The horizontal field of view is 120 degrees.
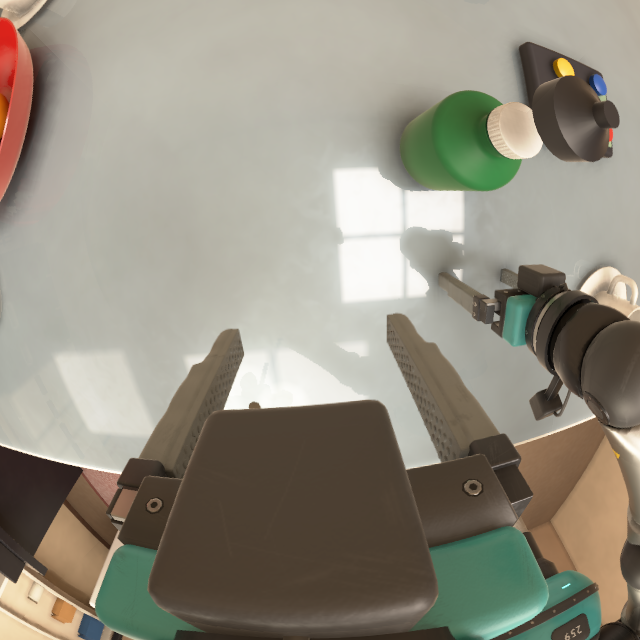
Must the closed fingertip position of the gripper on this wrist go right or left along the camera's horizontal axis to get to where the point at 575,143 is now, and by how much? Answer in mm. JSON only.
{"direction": "right", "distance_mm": 128}

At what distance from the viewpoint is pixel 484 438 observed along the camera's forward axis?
7.2cm

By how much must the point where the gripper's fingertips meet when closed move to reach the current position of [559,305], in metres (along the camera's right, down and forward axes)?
(0.176, -0.019, 0.005)

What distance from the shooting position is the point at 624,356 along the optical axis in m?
0.111

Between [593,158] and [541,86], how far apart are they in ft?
0.152

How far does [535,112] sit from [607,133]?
0.045m

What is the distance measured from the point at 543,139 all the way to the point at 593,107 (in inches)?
1.42

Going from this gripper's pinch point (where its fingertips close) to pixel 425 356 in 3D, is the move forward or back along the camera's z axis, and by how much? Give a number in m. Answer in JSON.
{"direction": "back", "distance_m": 0.050}

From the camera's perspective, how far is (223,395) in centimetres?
12.6

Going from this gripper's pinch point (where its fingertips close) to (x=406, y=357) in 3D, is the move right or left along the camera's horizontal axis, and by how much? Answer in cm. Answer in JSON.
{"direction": "right", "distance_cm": 4.0}

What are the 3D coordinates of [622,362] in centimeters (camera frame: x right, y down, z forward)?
(16.9, 2.4, 11.1)

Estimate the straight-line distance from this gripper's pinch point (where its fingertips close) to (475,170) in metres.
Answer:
0.178

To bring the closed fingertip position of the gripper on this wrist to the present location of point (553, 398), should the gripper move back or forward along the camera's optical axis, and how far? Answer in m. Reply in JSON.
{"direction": "forward", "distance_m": 0.047}

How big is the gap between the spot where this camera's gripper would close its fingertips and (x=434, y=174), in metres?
0.187

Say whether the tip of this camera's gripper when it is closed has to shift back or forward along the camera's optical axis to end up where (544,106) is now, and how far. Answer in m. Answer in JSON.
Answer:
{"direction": "back", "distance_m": 0.072}

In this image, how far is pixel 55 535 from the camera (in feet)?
5.225

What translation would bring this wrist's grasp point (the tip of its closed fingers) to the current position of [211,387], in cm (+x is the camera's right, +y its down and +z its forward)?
(-4.0, 1.9, -5.3)

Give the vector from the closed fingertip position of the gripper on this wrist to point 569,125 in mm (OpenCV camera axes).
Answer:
(123, -102, -78)

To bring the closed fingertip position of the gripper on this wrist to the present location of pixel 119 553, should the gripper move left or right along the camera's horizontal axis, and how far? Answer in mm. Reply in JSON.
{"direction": "left", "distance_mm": 36}

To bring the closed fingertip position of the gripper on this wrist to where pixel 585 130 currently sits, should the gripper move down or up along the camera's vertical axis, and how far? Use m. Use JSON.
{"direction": "up", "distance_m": 0.100}
